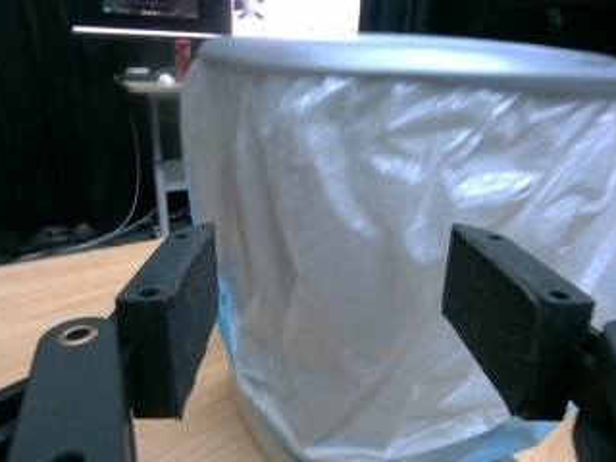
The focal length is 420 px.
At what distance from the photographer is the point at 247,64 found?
0.161m

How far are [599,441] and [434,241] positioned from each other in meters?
0.074

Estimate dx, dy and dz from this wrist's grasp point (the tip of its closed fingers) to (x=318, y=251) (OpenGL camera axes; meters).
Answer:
(-0.002, 0.000, -0.031)

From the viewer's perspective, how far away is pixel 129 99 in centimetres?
181.0

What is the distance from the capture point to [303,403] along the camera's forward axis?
0.182m

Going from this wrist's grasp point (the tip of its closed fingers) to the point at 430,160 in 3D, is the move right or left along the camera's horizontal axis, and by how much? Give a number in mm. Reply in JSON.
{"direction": "right", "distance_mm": 31}

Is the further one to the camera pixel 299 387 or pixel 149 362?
pixel 299 387

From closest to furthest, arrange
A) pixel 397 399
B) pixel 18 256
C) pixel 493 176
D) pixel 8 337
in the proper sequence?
pixel 493 176
pixel 397 399
pixel 8 337
pixel 18 256

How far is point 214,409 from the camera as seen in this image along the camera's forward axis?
0.306 m

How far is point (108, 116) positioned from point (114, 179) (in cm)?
29.0

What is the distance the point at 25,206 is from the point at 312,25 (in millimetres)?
1530

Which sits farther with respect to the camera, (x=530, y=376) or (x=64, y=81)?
(x=64, y=81)

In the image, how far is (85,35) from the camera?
1518 millimetres

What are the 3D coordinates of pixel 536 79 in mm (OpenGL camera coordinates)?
(67, 45, -125)

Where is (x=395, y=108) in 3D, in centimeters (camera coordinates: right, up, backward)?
(2.6, 3.7, -12.7)

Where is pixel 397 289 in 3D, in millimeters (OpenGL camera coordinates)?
(30, -20, -140)

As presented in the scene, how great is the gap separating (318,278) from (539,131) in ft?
0.280

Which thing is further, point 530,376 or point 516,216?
point 516,216

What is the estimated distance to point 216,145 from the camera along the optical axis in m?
0.200

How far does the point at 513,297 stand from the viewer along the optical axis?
3.04 inches

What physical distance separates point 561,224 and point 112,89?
198.3 centimetres

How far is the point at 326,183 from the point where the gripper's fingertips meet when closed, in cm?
3.1

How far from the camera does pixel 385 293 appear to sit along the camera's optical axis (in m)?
0.142

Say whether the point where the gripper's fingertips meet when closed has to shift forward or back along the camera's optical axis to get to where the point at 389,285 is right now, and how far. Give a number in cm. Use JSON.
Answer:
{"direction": "forward", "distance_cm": 2.7}

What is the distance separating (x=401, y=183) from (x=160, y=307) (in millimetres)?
86

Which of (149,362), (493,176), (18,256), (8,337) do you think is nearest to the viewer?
(149,362)

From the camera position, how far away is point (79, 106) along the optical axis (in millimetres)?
1760
